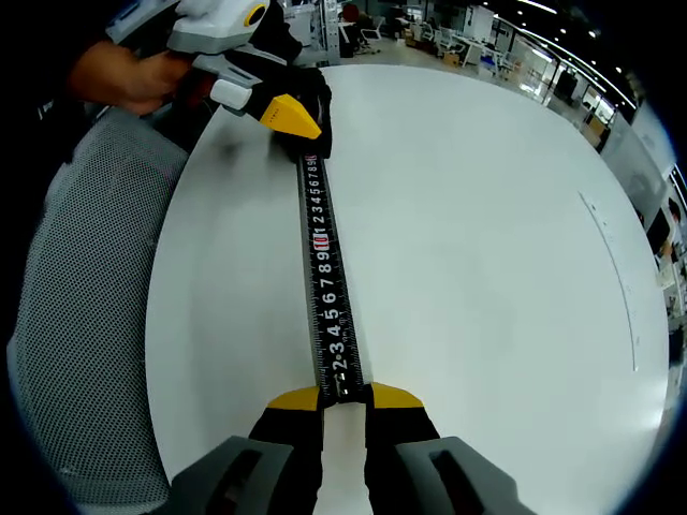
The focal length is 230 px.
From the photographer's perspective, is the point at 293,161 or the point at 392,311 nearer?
the point at 392,311

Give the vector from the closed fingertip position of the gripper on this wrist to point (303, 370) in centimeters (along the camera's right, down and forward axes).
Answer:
(-3.1, 0.0, 0.6)

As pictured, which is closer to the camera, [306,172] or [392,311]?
[392,311]

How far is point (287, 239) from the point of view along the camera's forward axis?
167 mm

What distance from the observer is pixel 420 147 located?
0.663 feet

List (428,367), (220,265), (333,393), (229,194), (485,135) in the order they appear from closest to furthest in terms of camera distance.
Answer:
1. (333,393)
2. (428,367)
3. (220,265)
4. (229,194)
5. (485,135)

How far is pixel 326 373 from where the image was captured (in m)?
0.108

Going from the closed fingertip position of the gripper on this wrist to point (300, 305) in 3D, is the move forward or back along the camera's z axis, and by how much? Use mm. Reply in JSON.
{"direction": "forward", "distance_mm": 22}

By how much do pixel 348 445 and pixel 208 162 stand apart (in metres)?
0.314

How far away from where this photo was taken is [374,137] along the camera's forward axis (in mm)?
210

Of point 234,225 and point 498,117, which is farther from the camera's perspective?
point 498,117

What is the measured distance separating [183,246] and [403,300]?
0.197m

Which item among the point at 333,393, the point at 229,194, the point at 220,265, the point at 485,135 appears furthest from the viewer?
the point at 485,135

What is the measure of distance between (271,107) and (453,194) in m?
0.174

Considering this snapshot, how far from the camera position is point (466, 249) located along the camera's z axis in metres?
0.158

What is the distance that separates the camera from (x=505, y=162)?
0.199 metres

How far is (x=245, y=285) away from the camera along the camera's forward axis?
0.154 meters

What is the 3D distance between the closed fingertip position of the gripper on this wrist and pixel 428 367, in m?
0.048

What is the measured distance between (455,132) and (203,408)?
1.221 feet

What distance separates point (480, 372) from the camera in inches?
4.89

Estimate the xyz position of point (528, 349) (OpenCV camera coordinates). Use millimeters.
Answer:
(141, 59, 126)

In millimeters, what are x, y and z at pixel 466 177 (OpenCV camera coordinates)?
(117, -93, 187)

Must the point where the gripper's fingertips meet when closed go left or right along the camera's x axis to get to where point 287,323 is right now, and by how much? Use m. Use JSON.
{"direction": "left", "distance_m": 0.043}

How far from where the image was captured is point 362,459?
0.351 feet

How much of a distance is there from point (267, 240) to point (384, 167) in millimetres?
122

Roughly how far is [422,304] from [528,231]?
0.139 metres

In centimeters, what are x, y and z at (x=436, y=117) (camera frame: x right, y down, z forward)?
(11.6, -20.1, 22.8)
